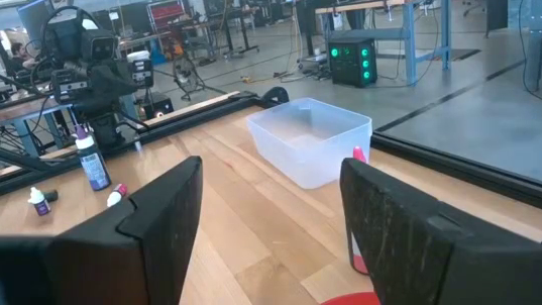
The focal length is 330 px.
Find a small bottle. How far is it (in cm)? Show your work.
Position in the image: (36, 198)
Edges: (30, 190), (46, 212)
Span in pixels = sqrt((46 - 30)^2 + (212 - 190)^2) = 27 px
True span ≈ 4.5 cm
Depth = focal length * true span / span in pixels = 330 * 4.5 / 27 = 55.0 cm
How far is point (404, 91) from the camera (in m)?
3.170
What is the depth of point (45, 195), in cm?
57.9
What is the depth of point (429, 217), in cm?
6.7
